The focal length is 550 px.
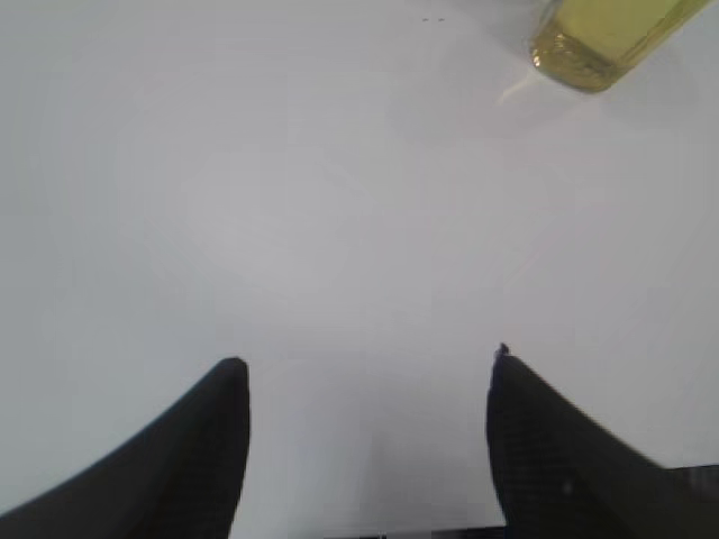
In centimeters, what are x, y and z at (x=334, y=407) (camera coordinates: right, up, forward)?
(-1.5, -9.3, 33.0)

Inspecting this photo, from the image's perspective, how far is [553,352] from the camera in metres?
0.338

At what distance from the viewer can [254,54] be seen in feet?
1.172

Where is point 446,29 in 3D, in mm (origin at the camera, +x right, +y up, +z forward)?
(57, 145, 364)

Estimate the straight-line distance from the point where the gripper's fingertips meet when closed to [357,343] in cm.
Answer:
21.7

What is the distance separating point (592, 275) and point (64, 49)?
0.361 meters

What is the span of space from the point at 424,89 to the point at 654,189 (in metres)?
0.160

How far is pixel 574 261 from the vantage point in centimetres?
34.6

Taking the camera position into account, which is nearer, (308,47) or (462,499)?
(462,499)

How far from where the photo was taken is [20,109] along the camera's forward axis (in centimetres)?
34.8

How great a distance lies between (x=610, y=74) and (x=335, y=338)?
232 millimetres

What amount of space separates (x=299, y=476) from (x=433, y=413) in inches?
3.41

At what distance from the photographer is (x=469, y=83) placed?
1.180ft

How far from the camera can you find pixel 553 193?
13.85 inches

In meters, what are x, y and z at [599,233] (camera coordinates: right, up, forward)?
(0.151, 0.011, 0.349)

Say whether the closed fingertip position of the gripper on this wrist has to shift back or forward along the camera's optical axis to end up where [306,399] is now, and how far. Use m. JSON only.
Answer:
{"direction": "forward", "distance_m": 0.210}

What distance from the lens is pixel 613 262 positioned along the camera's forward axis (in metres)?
0.347

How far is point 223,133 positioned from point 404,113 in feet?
0.382

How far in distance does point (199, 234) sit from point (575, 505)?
11.70 inches

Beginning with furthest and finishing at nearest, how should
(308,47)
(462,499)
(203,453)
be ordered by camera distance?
(308,47) → (462,499) → (203,453)

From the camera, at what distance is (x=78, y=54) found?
354mm

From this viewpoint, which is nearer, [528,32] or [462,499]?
[462,499]

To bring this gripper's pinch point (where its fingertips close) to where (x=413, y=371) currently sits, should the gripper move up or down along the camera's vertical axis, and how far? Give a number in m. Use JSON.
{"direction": "down", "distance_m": 0.041}

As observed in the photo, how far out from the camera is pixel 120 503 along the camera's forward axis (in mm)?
68

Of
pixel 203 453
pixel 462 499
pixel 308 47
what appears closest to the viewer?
pixel 203 453

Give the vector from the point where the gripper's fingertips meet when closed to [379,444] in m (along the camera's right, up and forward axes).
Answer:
(0.009, -0.082, 0.207)
